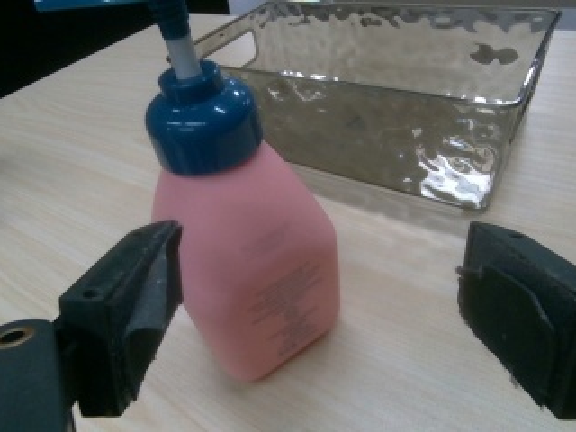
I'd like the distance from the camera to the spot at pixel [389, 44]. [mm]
Roughly 367 mm.
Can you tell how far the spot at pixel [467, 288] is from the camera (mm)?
I'd say 95 mm.
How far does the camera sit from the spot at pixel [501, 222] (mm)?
The camera is 246 mm from the spot at pixel [501, 222].
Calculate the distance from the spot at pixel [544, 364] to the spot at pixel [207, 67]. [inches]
They're about 4.6 in apart.
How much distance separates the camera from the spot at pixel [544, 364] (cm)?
7.1 cm.
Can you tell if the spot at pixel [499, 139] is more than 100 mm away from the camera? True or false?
true
